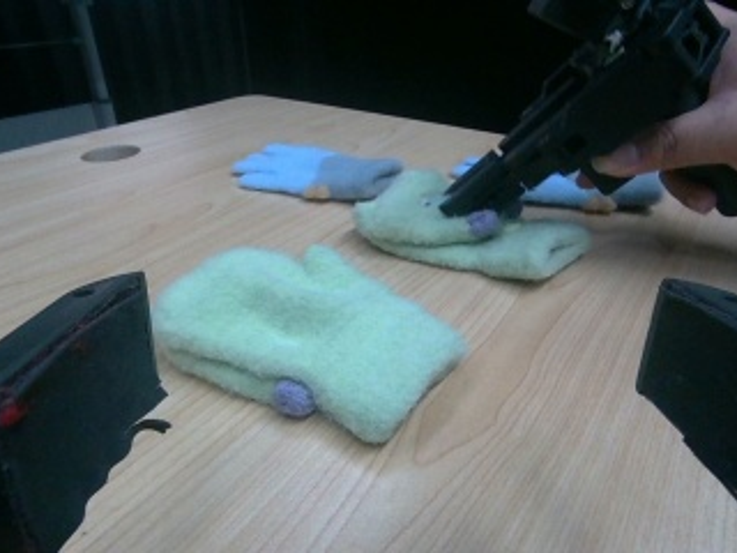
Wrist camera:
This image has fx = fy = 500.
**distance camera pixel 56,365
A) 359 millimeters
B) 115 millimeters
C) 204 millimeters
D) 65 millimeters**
D)

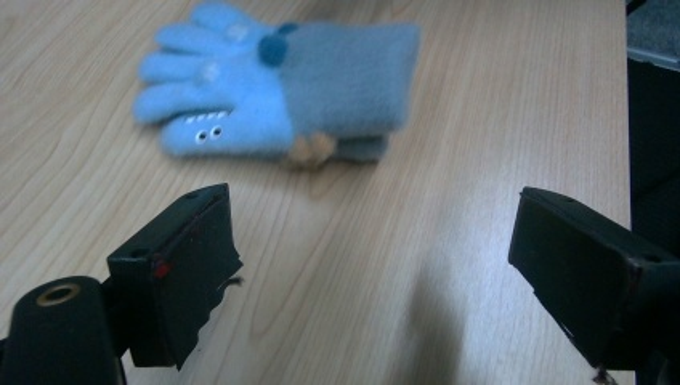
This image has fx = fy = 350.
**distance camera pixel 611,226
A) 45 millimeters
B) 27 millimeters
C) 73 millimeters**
C)

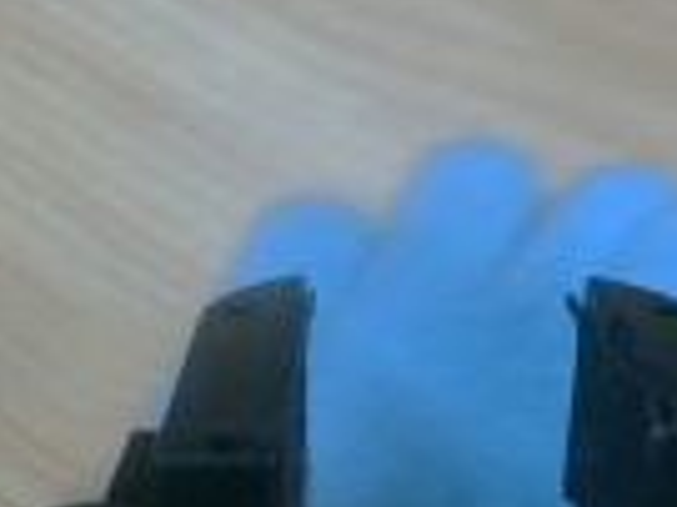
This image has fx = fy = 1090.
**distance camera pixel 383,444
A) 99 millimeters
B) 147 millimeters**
B)

